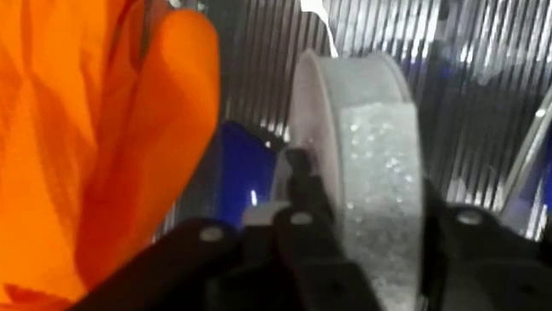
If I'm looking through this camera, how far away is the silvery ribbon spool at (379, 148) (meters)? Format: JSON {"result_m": 0.144}
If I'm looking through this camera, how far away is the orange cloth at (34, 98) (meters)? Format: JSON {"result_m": 0.140}
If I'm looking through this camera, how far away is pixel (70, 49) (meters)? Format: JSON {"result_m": 0.146}
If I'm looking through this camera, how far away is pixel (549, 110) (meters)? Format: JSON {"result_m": 0.216}
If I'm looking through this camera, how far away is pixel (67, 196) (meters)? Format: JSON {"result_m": 0.132}
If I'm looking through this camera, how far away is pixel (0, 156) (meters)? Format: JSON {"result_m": 0.136}
